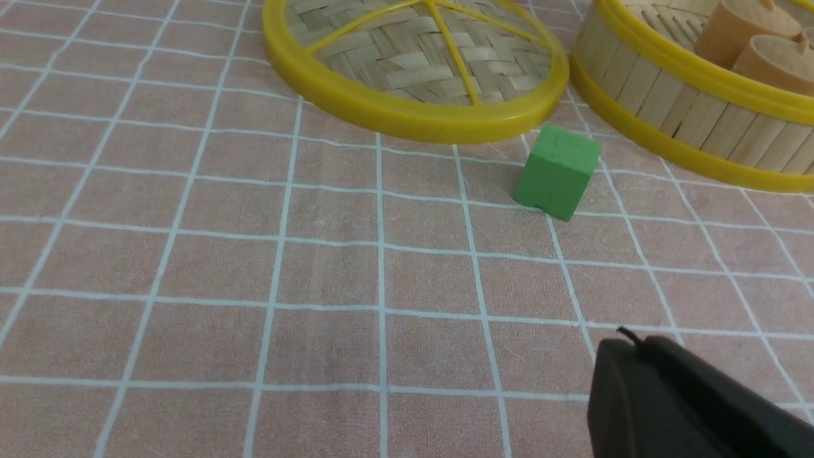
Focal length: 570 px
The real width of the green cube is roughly 34 mm.
